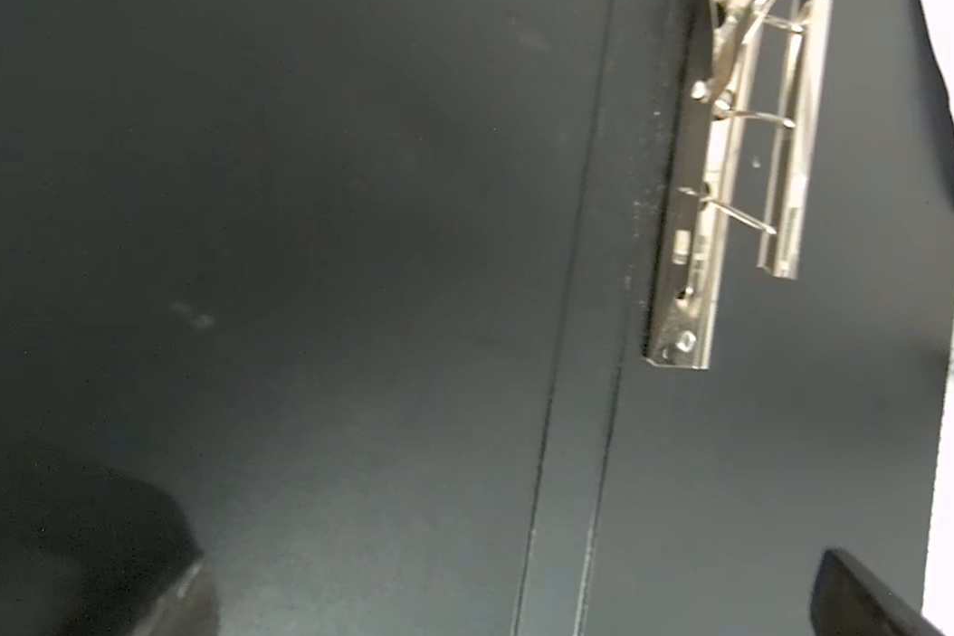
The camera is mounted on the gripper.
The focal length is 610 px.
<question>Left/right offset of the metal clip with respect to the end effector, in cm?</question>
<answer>5.6 cm to the right</answer>
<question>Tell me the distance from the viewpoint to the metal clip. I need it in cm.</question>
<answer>16.1 cm</answer>
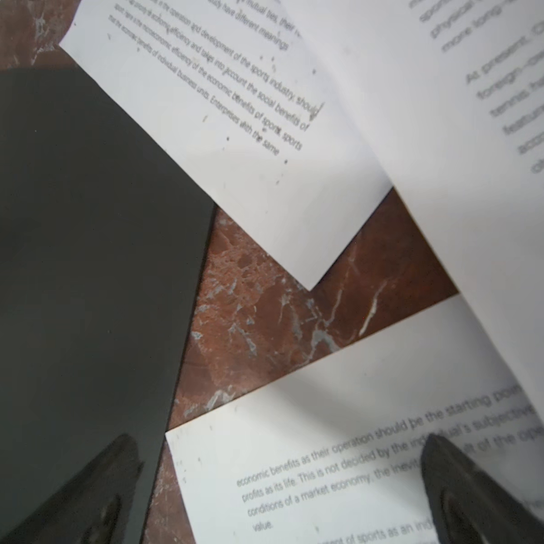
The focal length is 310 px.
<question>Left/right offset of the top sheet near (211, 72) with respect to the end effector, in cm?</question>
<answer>2.9 cm to the left</answer>
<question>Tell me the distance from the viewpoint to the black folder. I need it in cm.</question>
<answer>21.0 cm</answer>
